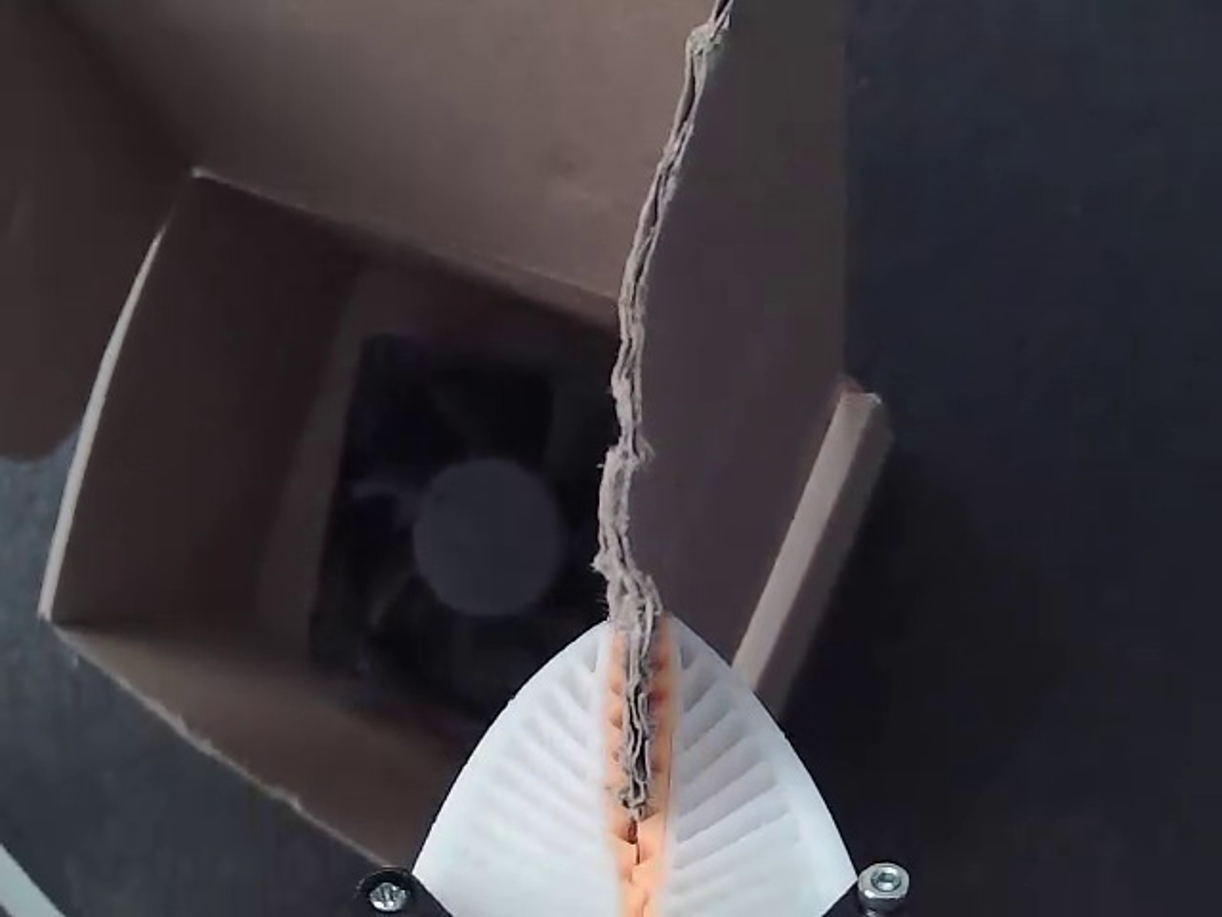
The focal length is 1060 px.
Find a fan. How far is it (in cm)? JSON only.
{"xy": [461, 581], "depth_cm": 27.7}
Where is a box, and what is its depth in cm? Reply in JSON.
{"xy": [256, 218], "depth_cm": 26.1}
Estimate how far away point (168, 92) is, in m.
0.202
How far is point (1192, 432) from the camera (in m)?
0.241
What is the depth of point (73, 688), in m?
0.346
